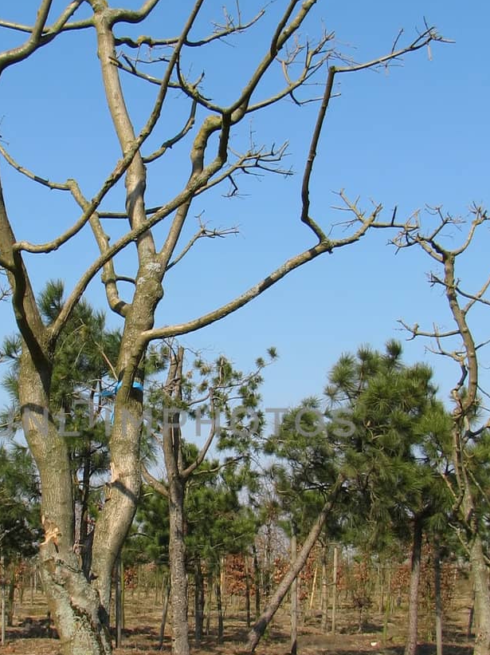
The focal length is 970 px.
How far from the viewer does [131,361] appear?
4776 mm

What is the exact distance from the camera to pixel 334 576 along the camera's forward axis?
22583 millimetres

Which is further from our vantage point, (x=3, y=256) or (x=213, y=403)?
(x=213, y=403)

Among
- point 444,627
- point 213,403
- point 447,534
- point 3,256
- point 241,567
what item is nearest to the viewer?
point 3,256

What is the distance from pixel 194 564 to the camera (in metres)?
19.3

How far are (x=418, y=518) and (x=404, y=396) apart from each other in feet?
7.02

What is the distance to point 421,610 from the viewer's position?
28.7 m

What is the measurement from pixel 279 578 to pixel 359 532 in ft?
24.9

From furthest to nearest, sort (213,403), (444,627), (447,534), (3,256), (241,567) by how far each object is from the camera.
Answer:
1. (444,627)
2. (241,567)
3. (447,534)
4. (213,403)
5. (3,256)

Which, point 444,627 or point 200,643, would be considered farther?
point 444,627

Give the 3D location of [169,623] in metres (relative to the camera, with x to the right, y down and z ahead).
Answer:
(-1.85, 7.30, 23.30)

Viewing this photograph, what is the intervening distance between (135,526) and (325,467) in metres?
4.24

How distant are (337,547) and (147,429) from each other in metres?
8.03

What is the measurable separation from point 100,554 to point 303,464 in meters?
12.9

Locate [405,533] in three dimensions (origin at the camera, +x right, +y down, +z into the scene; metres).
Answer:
(2.91, 3.73, 17.51)

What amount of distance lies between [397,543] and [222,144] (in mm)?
15152

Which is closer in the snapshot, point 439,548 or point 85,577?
point 85,577

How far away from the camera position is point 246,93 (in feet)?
14.5

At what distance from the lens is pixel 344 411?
1711 centimetres

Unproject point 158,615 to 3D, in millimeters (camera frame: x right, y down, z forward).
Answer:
(-2407, 8035, 26350)

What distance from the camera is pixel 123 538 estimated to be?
4760 mm

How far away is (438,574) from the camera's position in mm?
18173

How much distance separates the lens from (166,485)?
42.2 ft
